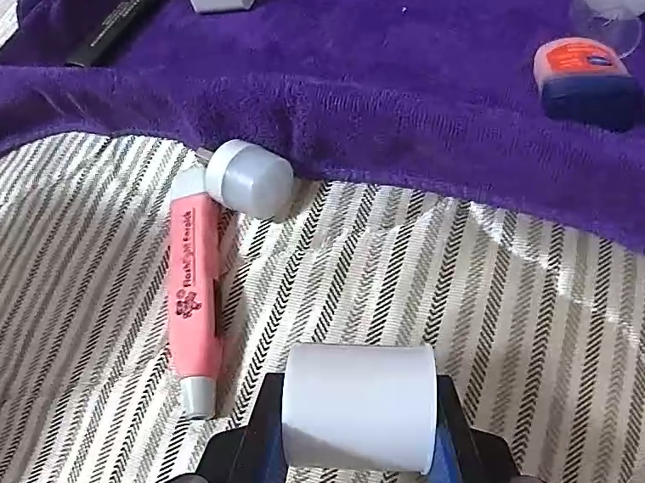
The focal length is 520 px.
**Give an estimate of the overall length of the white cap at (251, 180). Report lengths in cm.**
3.0 cm

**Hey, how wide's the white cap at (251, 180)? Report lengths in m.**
0.021 m

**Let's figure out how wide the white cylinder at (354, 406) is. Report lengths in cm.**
3.0 cm

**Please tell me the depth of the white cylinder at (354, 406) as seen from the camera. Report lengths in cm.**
9.8 cm

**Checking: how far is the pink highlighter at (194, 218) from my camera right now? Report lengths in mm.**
167 mm

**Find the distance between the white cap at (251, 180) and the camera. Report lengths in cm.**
16.1 cm

